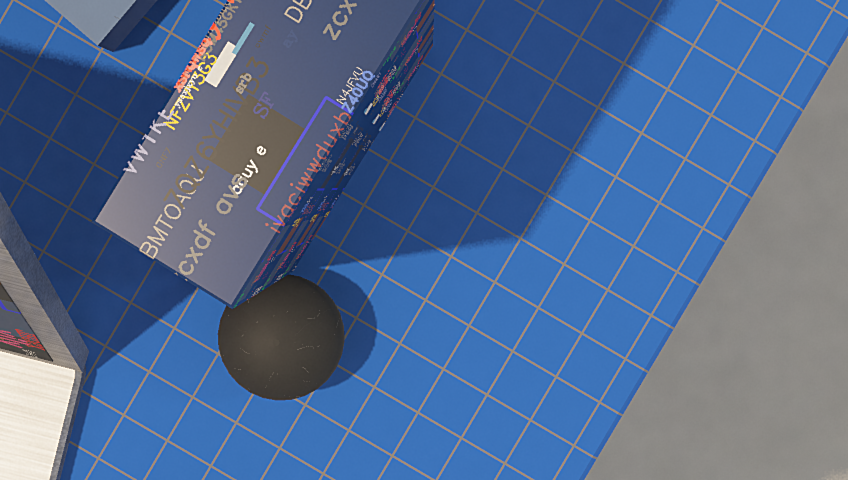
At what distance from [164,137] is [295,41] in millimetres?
39

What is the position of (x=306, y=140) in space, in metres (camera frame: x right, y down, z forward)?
(-0.028, -0.024, 0.423)

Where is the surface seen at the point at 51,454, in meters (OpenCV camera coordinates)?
(-0.130, 0.075, 0.608)

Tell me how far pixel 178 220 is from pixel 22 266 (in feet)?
0.226

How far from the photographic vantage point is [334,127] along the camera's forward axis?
1.387 feet

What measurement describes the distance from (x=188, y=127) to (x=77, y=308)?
0.213 metres

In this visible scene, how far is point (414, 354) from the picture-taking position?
619mm

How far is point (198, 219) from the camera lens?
1.390 feet

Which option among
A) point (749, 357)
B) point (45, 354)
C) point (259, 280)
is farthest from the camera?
point (749, 357)

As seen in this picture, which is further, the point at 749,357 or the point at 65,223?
the point at 749,357

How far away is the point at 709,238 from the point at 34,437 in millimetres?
247

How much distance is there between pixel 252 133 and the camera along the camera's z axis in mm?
423

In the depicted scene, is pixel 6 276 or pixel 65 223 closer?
pixel 6 276

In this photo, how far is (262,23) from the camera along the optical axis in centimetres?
42.2

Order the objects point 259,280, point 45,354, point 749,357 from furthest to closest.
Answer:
point 749,357, point 45,354, point 259,280

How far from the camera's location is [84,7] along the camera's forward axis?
58.6 centimetres

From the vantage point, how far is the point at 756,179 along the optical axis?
0.616m

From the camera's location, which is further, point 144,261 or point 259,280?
point 144,261

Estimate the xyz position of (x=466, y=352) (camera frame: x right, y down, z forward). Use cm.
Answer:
(1.5, 4.0, 61.9)

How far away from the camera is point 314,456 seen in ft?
2.033

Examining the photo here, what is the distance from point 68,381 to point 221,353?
59 millimetres

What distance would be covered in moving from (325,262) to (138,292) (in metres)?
0.067

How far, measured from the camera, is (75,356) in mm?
587
